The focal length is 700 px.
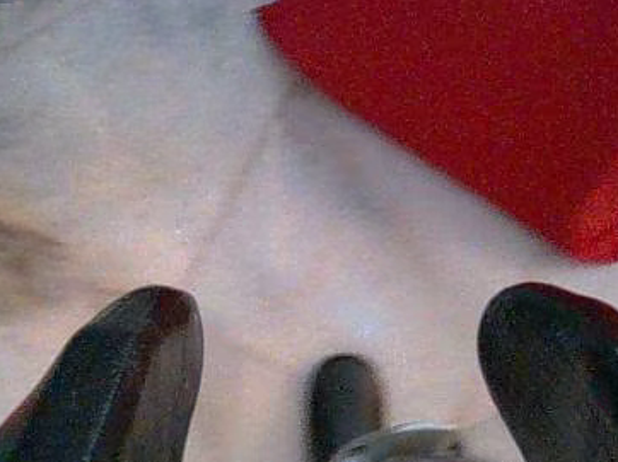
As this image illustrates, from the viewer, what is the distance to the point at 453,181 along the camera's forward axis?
0.64 m

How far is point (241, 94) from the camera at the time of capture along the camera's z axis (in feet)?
2.09

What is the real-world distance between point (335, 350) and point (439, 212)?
0.16 meters

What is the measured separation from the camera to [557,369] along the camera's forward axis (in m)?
0.08

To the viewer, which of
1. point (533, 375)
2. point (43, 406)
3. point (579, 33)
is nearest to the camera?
point (43, 406)

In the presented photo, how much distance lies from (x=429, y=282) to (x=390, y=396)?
0.11 meters

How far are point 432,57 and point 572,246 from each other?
21.8 cm

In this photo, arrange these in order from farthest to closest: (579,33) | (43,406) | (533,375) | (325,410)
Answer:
(325,410), (579,33), (533,375), (43,406)

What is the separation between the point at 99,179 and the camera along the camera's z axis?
2.053 feet

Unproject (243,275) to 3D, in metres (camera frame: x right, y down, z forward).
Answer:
(-0.059, 0.041, 0.624)

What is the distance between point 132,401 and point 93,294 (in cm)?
57.9

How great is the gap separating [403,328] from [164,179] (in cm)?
25.6

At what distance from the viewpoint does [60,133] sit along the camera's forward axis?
2.058 feet

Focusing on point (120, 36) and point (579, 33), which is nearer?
point (579, 33)

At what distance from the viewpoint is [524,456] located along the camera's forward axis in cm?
9.3

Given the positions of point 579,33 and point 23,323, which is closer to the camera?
point 579,33

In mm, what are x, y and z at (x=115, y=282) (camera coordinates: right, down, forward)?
(-175, 46, 619)

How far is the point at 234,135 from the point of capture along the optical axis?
2.080 ft

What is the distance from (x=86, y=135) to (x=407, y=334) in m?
0.34

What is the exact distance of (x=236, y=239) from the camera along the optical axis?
0.63 metres

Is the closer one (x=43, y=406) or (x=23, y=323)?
(x=43, y=406)

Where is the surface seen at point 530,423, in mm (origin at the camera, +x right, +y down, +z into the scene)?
(29, 26, 90)

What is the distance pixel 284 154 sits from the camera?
2.082ft
